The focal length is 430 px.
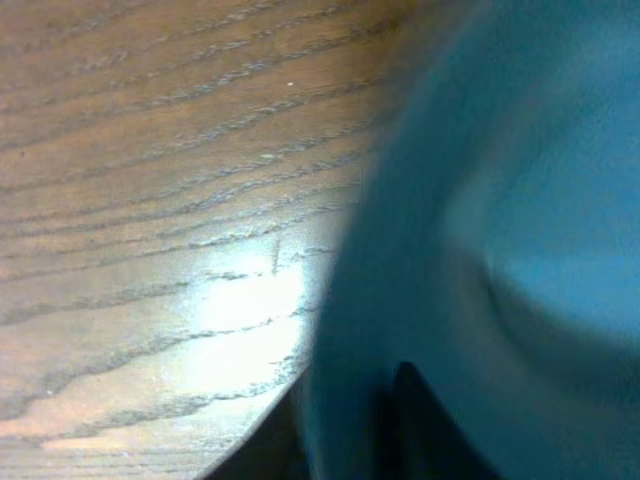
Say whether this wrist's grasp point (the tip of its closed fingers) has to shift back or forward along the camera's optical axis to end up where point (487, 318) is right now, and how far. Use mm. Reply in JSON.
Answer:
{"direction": "forward", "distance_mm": 19}

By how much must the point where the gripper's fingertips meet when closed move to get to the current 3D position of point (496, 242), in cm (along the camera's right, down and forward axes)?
(3.7, -3.4, 1.2)

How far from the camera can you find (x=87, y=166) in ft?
0.411

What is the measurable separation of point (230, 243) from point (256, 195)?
17 millimetres

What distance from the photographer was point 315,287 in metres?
0.127

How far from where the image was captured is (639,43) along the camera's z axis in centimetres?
8.5

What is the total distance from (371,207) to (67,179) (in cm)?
8.7

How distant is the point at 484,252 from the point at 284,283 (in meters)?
0.057

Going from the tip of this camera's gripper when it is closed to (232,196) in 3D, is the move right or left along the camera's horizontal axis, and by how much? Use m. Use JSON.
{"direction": "left", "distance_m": 0.032}

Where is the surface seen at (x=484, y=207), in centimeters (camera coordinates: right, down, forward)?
(4.1, -0.8, 10.4)

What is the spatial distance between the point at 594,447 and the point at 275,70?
13.8 centimetres

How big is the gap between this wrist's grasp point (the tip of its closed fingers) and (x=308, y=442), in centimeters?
2.8

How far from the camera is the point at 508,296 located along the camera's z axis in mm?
110

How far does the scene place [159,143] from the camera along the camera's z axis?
0.119 m

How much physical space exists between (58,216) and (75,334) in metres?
0.042

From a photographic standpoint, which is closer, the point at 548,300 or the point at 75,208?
the point at 548,300

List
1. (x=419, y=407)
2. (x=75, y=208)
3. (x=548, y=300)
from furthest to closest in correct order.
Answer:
(x=75, y=208), (x=548, y=300), (x=419, y=407)

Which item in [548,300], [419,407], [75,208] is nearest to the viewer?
[419,407]

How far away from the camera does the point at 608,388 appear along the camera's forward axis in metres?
0.115

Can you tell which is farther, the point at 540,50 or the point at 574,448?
the point at 574,448

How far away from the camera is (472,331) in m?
0.114

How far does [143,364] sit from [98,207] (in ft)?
0.183

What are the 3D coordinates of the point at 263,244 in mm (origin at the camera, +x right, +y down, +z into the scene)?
(-16, 1, 125)

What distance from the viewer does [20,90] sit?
12.0 centimetres

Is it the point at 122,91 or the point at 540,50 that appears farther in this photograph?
the point at 122,91

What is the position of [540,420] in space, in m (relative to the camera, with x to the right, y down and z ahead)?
(0.064, 0.053, 0.120)

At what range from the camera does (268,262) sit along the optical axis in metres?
0.127
